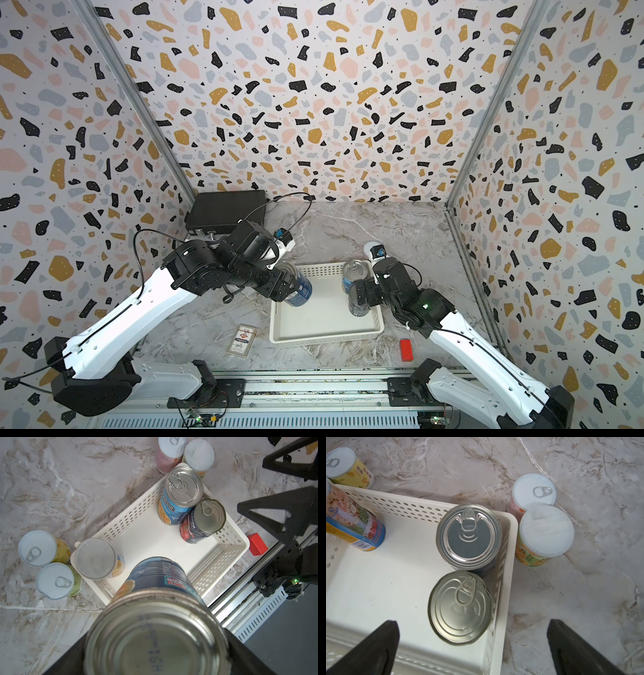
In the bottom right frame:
The camera's distance to the blue-labelled tin located at x=469, y=534 comes out to 21 centimetres.
A grasp on the blue-labelled tin located at x=469, y=534 requires a jaw opening of about 9 centimetres.
The width across the dark tin located at x=459, y=607 works out to 7 centimetres.
The z-distance from the camera to the white basket located at x=506, y=568 is 22 centimetres.
